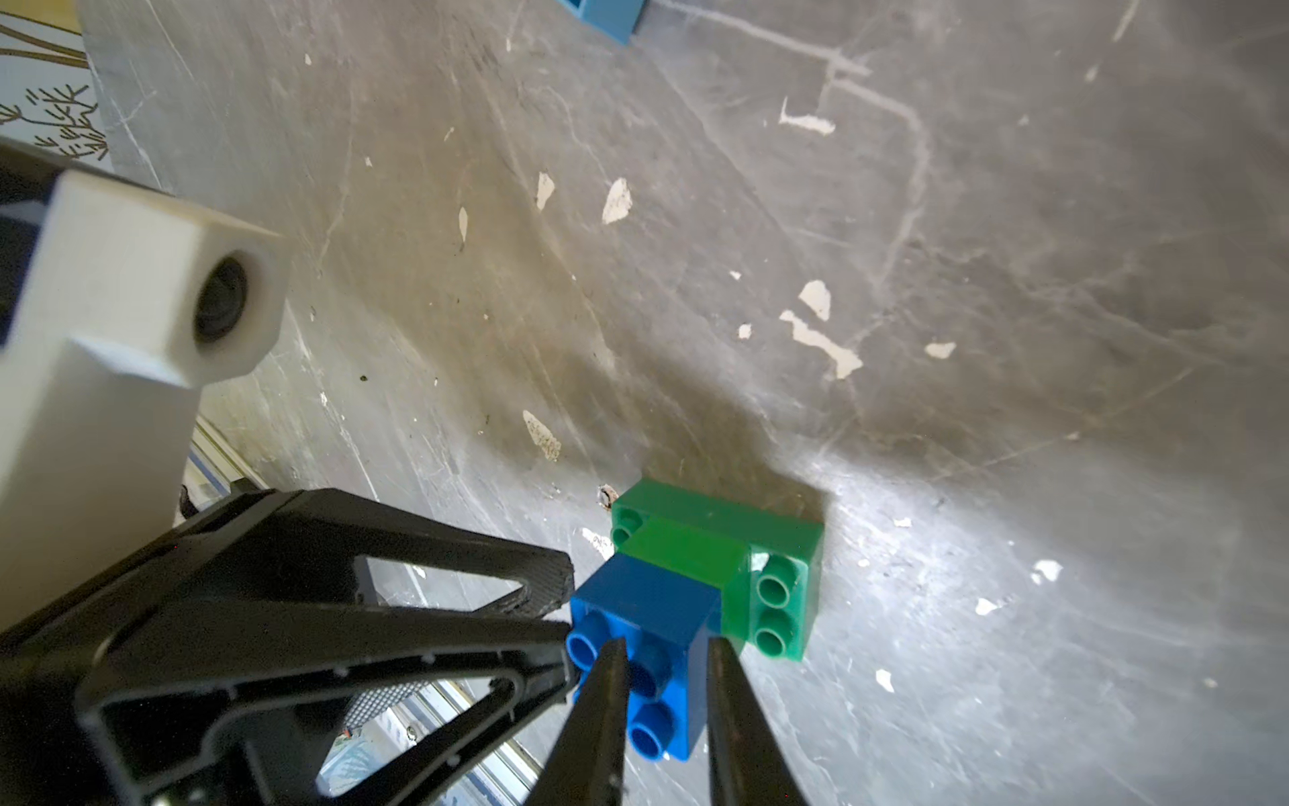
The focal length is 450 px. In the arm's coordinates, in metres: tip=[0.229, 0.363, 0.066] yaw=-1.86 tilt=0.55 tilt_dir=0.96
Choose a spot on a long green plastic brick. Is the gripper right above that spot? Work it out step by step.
Long green plastic brick: pixel (785, 541)
Spot straight below the gripper: (661, 664)
Offset right in the picture ≈ 0.013 m
Offset up in the picture ≈ 0.006 m
Picture right, in the arm's axes = (cos(yaw), sin(yaw)) = (cos(-1.86), sin(-1.86)) = (-0.285, -0.958)
Picture up, in the arm's axes = (-sin(yaw), cos(yaw)) = (0.958, -0.285)
Move = offset right · picture right + offset up · picture up = 0.013 · (-0.285, -0.958) + 0.006 · (0.958, -0.285) = (0.002, -0.014) m
Goal = tip + move = (0.229, 0.363) + (0.002, -0.014) = (0.231, 0.349) m
Length of the move = √(0.002² + (-0.014)²) = 0.014 m
Lined up (within 0.02 m)? 0.014 < 0.02, so yes
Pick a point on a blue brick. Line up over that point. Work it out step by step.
Blue brick: pixel (638, 602)
Spot straight below the gripper: (661, 664)
Offset right in the picture ≈ -0.010 m
Offset up in the picture ≈ 0.005 m
Picture right, in the arm's axes = (cos(yaw), sin(yaw)) = (cos(-1.86), sin(-1.86)) = (-0.285, -0.958)
Picture up, in the arm's axes = (-sin(yaw), cos(yaw)) = (0.958, -0.285)
Move = offset right · picture right + offset up · picture up = -0.010 · (-0.285, -0.958) + 0.005 · (0.958, -0.285) = (0.008, 0.008) m
Goal = tip + move = (0.229, 0.363) + (0.008, 0.008) = (0.237, 0.371) m
Length of the move = √(0.008² + 0.008²) = 0.011 m
Lined up before moving (within 0.02 m)? 0.011 < 0.02, so yes
